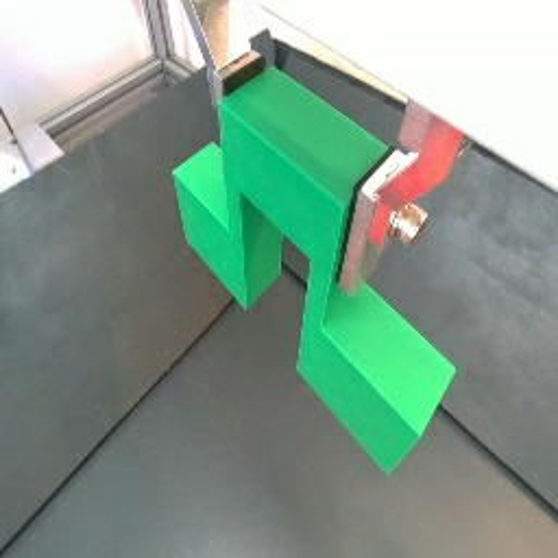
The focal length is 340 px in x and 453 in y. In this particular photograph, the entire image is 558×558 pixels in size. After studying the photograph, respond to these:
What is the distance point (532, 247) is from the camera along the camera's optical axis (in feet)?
1.081

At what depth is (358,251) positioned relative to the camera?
0.407ft

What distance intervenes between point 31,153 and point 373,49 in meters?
0.710

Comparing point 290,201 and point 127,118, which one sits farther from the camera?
point 127,118

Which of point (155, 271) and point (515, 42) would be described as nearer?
point (515, 42)

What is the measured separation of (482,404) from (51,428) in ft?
1.450

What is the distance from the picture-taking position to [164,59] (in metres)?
0.823

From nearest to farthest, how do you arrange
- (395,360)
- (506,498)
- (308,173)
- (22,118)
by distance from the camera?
(308,173)
(395,360)
(506,498)
(22,118)

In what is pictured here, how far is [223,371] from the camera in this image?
1.334 feet

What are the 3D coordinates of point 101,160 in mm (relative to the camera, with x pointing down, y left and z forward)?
(-97, 182, 362)

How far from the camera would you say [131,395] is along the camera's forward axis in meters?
0.379

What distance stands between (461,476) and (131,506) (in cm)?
33.4

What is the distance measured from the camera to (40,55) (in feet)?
2.222

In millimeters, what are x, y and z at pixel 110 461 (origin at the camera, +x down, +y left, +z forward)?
(142, 172, 358)

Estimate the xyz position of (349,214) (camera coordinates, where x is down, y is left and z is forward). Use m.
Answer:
(-0.018, -0.028, 0.122)

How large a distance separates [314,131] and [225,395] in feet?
0.994

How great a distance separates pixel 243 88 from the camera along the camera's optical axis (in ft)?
0.482

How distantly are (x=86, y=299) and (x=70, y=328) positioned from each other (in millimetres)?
26

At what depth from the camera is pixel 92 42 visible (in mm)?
741

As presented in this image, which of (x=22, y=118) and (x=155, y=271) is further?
(x=22, y=118)

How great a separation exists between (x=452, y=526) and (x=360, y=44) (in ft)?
1.199

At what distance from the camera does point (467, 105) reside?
0.064m

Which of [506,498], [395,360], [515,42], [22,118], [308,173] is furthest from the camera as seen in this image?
[22,118]
